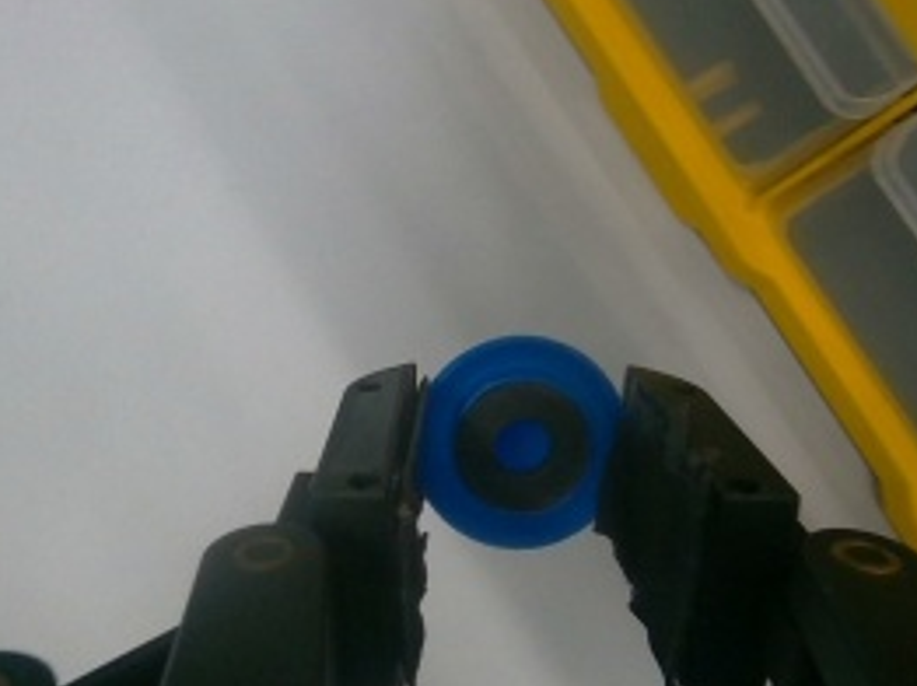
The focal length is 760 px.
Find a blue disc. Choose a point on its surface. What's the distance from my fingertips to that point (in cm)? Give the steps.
Where the fingertips would meet: pixel (503, 435), depth ~ 11.2 cm
Blue disc: pixel (523, 400), depth ~ 8.5 cm
Ahead = object depth - fingertip depth = 8.5 - 11.2 = -2.7 cm
Right of the fingertips ~ 0.0 cm
Down from the fingertips ~ -0.5 cm
Distance = sqrt(ahead**2 + right**2 + down**2) = sqrt((-2.7)**2 + 0.0**2 + (-0.5)**2) = 2.7 cm
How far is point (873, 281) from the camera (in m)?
0.211
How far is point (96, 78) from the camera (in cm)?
24.8
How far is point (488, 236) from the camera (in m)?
0.254
